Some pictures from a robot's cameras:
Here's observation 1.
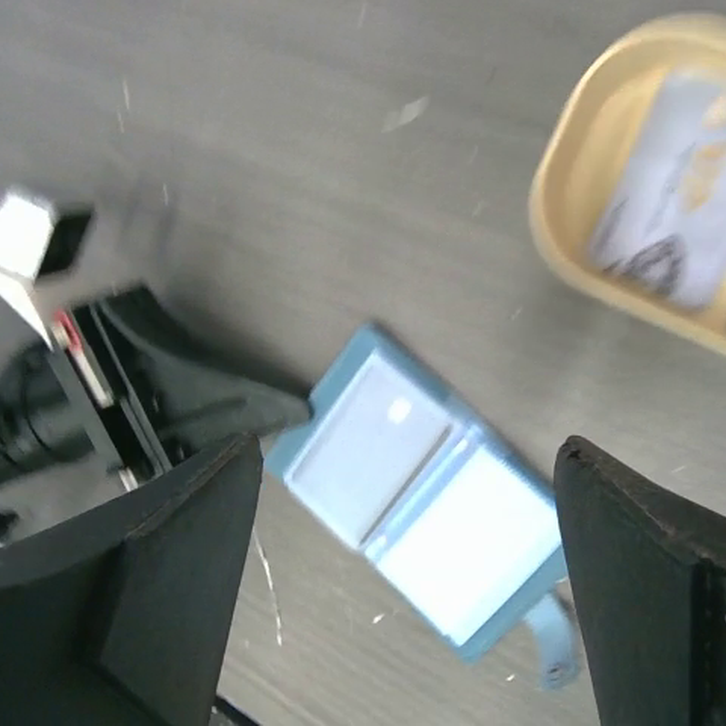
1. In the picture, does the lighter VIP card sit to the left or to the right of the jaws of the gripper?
right
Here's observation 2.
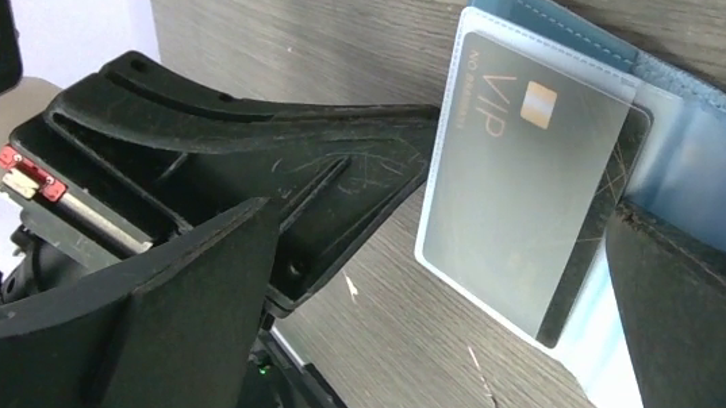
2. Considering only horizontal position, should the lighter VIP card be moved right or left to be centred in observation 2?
left
